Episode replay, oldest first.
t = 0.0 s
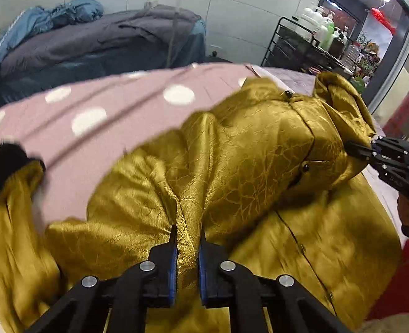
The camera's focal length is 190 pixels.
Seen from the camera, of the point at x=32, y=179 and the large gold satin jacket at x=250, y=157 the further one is the point at x=32, y=179.
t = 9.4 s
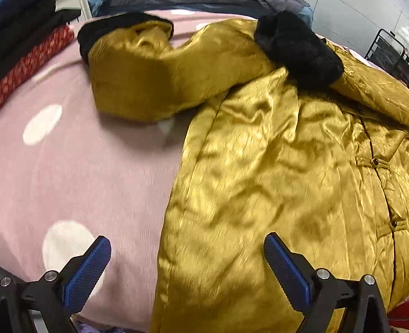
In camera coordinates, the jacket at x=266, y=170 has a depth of fifteen centimetres.
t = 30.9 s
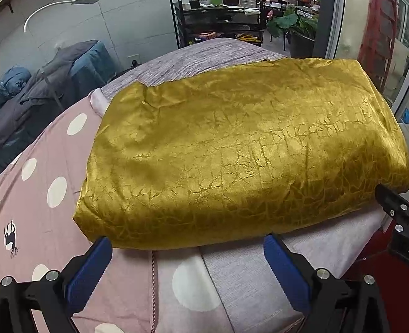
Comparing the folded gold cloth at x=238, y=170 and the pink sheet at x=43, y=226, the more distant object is the pink sheet.
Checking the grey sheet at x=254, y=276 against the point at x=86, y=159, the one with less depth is the grey sheet at x=254, y=276.
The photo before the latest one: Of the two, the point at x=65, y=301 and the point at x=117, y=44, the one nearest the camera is the point at x=65, y=301.
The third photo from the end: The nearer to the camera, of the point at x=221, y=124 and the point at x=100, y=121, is the point at x=221, y=124.
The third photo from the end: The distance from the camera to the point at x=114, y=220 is eleven centimetres.
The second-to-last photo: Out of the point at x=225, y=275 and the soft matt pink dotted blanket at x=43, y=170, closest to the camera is the point at x=225, y=275.
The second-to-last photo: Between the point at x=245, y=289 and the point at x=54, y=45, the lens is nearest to the point at x=245, y=289.
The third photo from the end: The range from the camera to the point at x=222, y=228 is thirteen centimetres.
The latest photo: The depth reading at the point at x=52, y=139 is forty centimetres.
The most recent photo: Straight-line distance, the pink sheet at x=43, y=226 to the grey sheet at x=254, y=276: forty centimetres.
